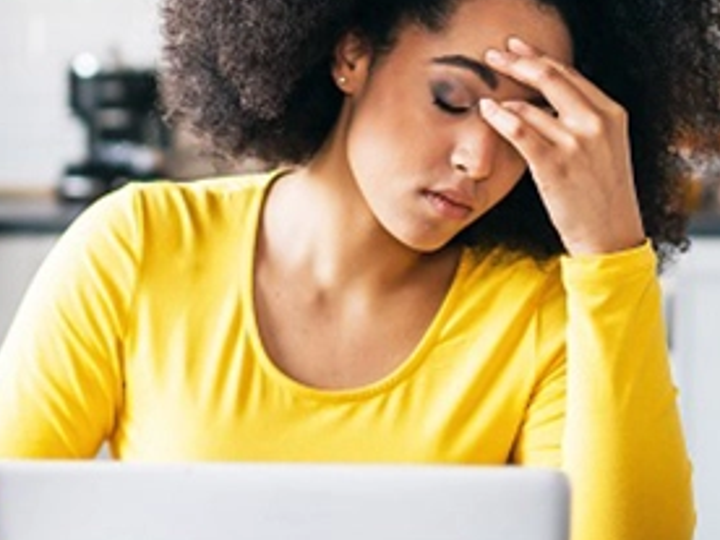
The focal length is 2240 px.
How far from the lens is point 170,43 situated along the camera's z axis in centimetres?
187

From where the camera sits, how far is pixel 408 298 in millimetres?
1861

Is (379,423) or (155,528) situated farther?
(379,423)

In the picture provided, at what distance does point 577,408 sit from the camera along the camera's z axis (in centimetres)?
160

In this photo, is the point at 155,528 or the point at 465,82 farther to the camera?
the point at 465,82

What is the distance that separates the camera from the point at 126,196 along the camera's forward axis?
1.88 metres

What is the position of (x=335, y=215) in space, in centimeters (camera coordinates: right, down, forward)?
(-2, -5, 187)

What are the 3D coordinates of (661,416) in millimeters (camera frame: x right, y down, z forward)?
(212, 103, 1604)

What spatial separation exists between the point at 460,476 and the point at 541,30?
0.64 m

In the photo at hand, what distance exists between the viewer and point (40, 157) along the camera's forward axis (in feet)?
15.8

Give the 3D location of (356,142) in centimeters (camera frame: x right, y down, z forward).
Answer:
(0, -10, 175)

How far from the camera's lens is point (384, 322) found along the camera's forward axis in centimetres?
184

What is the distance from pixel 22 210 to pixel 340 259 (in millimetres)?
2582

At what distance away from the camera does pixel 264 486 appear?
1135mm

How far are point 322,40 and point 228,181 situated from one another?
24 centimetres

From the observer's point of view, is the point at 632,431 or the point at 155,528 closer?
the point at 155,528

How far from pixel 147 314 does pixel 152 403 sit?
73 mm

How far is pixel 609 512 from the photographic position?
5.21 feet

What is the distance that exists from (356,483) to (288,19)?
0.71 metres

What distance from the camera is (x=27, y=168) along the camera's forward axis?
15.8ft

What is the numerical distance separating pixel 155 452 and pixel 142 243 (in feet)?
0.57
